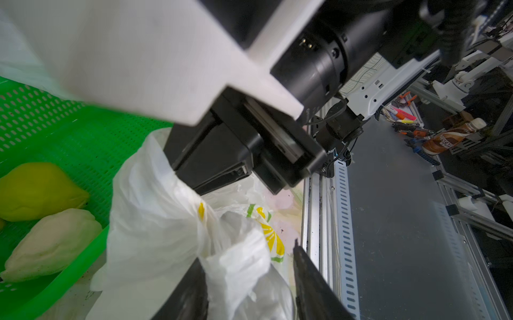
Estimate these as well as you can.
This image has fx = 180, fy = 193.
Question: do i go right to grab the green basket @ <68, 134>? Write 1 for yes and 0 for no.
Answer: 0

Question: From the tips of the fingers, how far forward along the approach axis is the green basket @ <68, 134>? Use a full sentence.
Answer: The along-axis distance from the fingertips to the green basket @ <68, 134> works out to 246 mm.

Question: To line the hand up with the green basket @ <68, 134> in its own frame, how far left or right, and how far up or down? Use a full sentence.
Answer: In the end effector's frame, pointing the fingers straight at the green basket @ <68, 134> calls for a shift of 334 mm left and 27 mm down.

